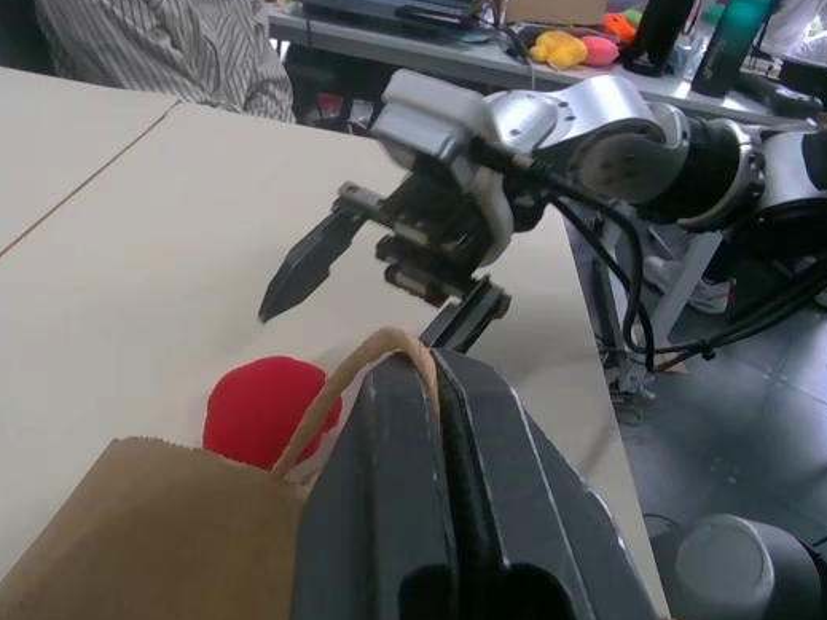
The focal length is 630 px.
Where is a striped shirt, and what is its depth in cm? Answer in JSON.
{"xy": [136, 18], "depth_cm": 94.1}
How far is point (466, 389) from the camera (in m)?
0.077
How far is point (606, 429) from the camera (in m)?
0.375
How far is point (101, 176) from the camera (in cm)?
54.5
